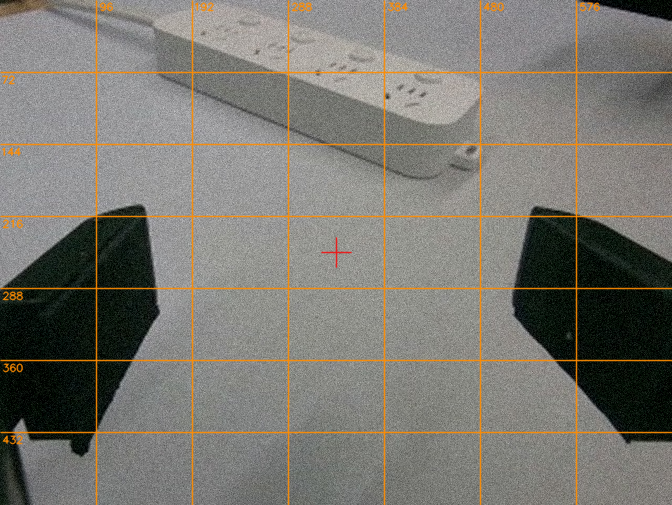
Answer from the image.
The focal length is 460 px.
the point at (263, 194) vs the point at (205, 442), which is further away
The point at (263, 194)

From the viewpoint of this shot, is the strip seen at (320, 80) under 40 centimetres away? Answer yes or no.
Yes

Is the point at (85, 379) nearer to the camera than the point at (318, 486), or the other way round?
The point at (85, 379)

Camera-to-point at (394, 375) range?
Around 15.4 centimetres

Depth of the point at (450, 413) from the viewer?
Around 14.6 centimetres

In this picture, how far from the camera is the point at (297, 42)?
Around 27.7 centimetres

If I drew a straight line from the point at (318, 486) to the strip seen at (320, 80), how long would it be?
Around 19.3 centimetres

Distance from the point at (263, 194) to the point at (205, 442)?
Around 12.1 centimetres

